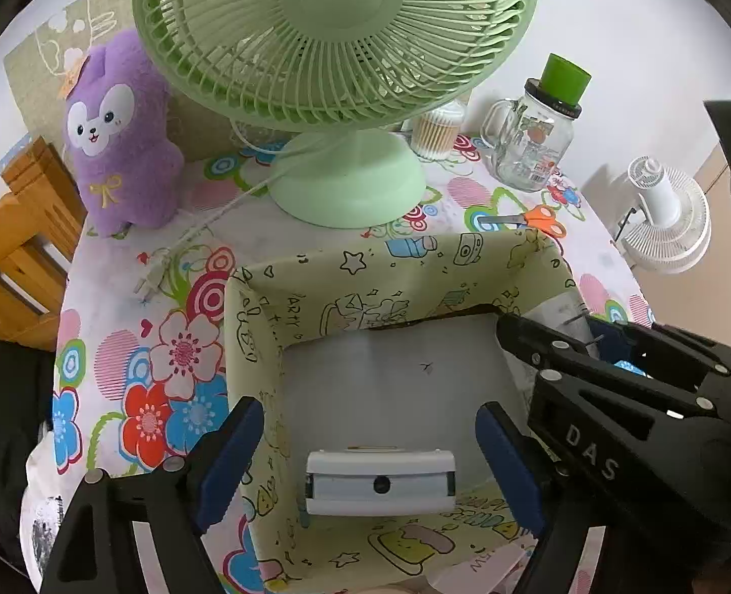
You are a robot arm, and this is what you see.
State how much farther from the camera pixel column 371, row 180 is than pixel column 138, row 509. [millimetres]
249

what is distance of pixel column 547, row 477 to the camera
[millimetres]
61

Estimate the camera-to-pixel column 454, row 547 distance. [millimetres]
94

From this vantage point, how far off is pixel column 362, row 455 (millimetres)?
81

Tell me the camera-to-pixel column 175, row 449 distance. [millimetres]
180

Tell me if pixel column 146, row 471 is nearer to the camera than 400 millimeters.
yes

